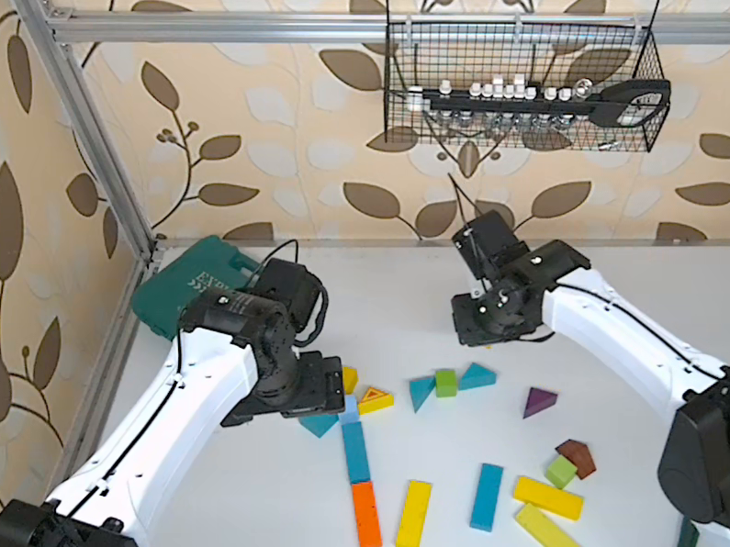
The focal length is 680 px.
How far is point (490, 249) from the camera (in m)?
0.750
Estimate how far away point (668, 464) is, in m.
0.591
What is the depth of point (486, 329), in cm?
84.6
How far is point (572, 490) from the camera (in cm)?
93.2
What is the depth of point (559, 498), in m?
0.919
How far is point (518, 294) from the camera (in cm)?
69.0
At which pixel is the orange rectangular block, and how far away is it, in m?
(366, 519), 0.901 m
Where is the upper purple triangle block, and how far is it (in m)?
(537, 400), 1.000 m
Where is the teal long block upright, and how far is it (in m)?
(486, 491), 0.928 m
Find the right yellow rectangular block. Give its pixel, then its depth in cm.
(546, 496), 92.1 cm
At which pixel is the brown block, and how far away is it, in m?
(575, 450), 0.950 m
